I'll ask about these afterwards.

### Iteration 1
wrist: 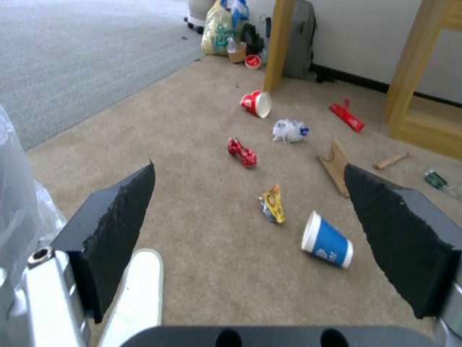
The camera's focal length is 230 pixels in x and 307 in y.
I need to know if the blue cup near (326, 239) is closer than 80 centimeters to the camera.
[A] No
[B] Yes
B
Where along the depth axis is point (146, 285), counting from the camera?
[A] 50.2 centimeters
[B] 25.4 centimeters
A
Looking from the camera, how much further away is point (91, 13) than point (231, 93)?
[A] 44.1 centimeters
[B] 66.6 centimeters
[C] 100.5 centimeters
C
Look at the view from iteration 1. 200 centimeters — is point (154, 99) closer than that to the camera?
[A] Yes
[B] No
A

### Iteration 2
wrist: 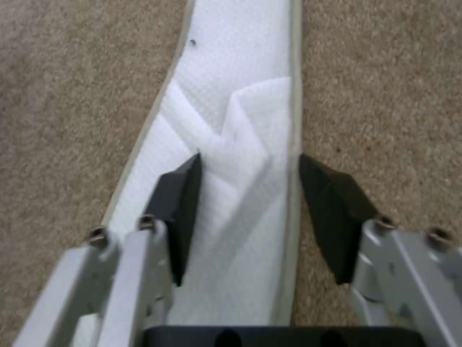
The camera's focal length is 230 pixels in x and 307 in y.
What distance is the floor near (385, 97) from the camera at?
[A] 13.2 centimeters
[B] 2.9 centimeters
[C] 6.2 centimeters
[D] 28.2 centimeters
A
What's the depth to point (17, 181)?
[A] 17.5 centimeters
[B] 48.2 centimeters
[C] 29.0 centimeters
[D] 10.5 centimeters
A
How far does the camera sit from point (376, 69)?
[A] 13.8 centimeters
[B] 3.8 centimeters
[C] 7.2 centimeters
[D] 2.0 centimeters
A
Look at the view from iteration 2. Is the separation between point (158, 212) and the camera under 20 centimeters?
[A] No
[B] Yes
B

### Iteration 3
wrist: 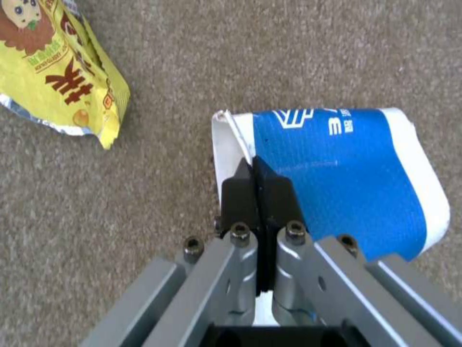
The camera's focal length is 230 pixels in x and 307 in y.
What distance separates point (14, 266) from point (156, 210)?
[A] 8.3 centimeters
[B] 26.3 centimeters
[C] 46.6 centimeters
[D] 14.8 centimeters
A
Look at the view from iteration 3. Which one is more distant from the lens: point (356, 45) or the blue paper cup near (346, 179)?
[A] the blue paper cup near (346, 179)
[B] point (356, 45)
B
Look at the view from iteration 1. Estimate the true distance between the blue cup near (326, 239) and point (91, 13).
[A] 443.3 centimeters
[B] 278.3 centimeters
B
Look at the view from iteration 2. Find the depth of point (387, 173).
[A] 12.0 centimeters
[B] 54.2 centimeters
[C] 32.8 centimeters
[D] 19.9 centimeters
A
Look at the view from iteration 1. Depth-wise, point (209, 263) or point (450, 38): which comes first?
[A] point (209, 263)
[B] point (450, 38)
A
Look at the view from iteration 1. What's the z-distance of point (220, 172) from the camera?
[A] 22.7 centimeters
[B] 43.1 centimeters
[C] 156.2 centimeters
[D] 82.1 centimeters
D
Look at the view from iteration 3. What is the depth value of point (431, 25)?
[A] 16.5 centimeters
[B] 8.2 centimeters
A
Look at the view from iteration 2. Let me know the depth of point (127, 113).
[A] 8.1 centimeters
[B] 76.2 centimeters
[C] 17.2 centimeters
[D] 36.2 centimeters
C
